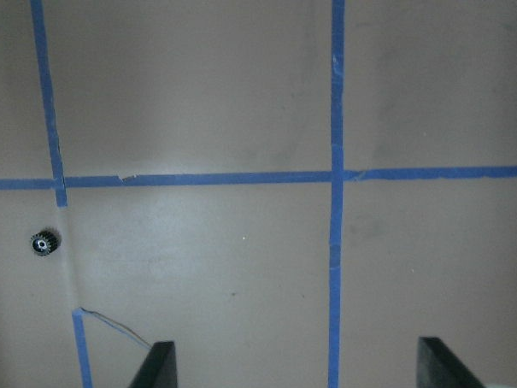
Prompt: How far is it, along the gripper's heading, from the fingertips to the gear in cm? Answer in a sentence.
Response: Along the gripper's pointing direction, the gear lies ahead of the fingertips by 20.4 cm.

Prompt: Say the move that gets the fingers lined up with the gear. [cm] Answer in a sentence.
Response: To point right at the gear, I need to shift 21.5 cm to the left and 0.2 cm up.

